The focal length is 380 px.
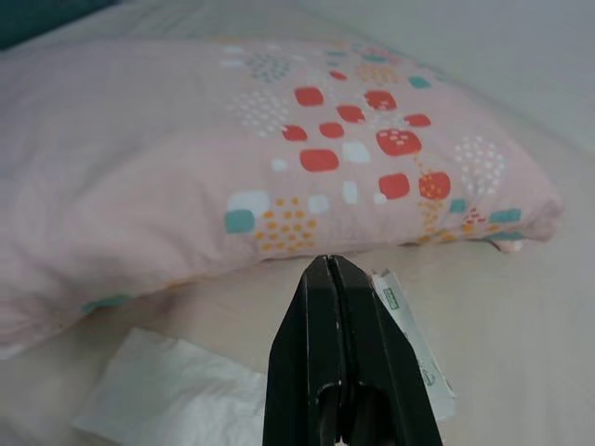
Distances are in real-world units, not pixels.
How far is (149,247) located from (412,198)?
0.239 m

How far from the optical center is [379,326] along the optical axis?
7.6 centimetres

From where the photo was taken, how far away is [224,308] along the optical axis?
36.0cm

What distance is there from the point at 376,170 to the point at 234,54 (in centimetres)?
20.6

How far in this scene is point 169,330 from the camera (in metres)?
0.340

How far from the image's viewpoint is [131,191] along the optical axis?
0.286 m

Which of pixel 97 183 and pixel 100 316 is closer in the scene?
pixel 97 183

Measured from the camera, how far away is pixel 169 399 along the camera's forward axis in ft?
1.006

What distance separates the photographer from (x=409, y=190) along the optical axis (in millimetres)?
357

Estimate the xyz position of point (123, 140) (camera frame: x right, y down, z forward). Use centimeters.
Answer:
(-14.4, -6.5, 30.2)

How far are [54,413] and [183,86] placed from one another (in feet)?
0.977

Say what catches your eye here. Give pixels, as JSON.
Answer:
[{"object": "small printed tag", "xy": [409, 334]}]

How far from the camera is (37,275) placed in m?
0.258

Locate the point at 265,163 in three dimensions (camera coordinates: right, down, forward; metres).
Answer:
(-0.029, -0.048, 0.321)

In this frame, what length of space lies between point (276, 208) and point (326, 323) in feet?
0.809

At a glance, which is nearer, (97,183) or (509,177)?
(97,183)

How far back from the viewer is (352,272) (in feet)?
0.303

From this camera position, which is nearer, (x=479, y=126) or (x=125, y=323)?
(x=125, y=323)
